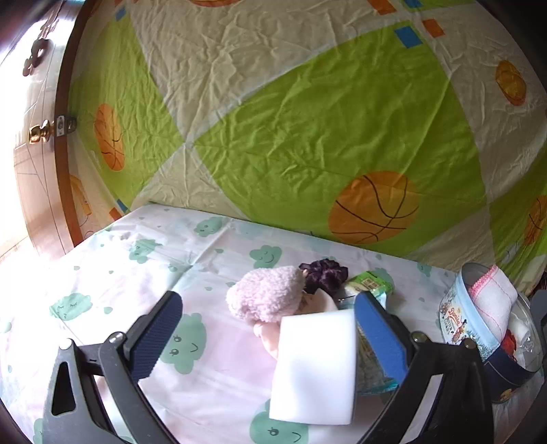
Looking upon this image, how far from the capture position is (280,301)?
0.566ft

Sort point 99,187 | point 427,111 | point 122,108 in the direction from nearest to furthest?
1. point 427,111
2. point 122,108
3. point 99,187

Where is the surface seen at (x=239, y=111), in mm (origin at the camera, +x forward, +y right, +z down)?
(259, -40, -173)

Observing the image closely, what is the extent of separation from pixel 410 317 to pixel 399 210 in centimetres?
16.5

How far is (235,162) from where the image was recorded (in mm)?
302

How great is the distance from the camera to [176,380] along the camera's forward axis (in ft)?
0.424

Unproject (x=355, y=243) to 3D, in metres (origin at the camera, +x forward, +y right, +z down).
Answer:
(0.351, 0.158, 0.018)

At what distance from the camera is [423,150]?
22.2cm

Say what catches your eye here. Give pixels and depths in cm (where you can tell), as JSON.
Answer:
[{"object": "purple scrunchie", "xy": [325, 273], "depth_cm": 23.2}, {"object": "green tissue pack", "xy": [369, 283], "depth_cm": 23.6}, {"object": "wooden door", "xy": [38, 171]}, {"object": "cloud-print sheet", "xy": [103, 273], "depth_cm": 21.1}, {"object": "white sponge block", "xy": [315, 369]}, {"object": "round tin", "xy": [479, 328]}]

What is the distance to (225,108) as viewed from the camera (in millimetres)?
260

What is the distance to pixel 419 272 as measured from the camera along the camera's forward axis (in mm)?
313

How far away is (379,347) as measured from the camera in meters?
0.077

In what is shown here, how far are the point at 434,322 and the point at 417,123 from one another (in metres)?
0.285

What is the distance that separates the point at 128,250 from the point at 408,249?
484 millimetres

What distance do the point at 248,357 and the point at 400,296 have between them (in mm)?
235

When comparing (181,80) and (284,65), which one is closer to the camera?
(284,65)

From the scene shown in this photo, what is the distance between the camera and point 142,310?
183mm

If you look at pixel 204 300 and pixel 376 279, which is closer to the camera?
pixel 204 300
